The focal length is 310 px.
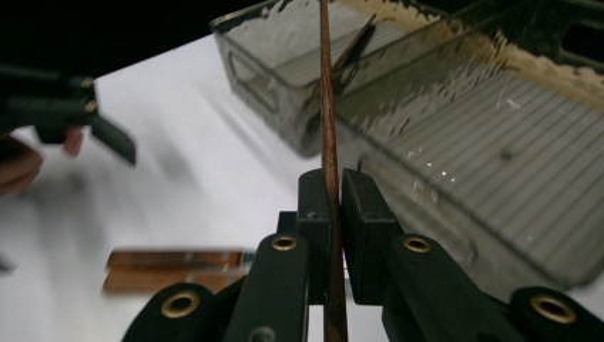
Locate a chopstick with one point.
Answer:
(326, 91)

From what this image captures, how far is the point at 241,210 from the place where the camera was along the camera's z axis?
24.8 centimetres

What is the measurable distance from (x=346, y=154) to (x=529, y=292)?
0.508ft

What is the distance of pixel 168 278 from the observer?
8.05 inches

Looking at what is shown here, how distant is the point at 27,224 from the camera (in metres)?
0.260

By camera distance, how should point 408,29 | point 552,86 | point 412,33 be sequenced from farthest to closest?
point 408,29
point 552,86
point 412,33

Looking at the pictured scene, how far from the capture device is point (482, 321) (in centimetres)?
4.6

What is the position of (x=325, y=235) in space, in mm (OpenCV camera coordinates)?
(6, 15, 73)

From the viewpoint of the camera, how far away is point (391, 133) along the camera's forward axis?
274 millimetres

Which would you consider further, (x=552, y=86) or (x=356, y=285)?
(x=552, y=86)

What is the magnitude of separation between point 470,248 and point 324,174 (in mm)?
101

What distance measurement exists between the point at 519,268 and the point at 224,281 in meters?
0.161

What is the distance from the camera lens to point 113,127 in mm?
221

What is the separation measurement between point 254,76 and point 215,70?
14.2 centimetres

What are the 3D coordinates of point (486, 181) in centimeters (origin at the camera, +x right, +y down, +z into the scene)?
(14.5, 0.8, 24.2)

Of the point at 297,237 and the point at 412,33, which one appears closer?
the point at 297,237

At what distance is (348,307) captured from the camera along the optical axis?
0.192 metres

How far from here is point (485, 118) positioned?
28.7 cm
